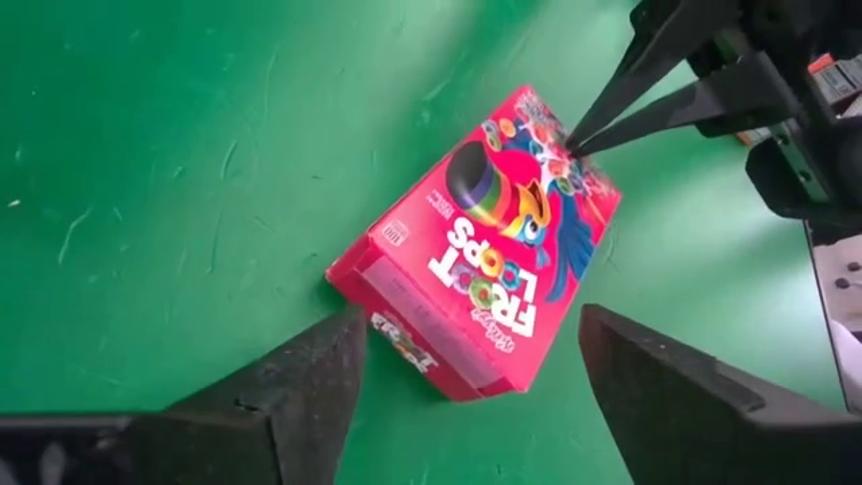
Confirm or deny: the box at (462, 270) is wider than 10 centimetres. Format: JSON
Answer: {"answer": false}
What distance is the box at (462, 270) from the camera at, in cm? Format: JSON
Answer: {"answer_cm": 13.5}
